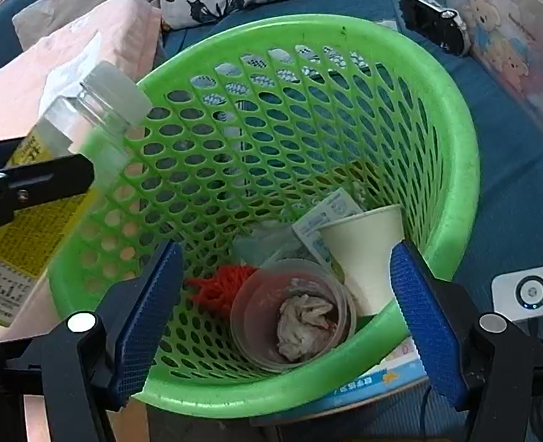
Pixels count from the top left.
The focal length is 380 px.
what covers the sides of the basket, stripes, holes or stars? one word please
holes
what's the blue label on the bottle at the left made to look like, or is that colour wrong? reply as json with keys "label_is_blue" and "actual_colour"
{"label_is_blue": false, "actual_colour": "yellow"}
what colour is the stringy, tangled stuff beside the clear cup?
bright red
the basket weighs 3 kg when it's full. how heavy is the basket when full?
3 kg
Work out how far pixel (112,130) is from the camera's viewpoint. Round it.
7 inches.
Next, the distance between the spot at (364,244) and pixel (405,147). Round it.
3 inches.
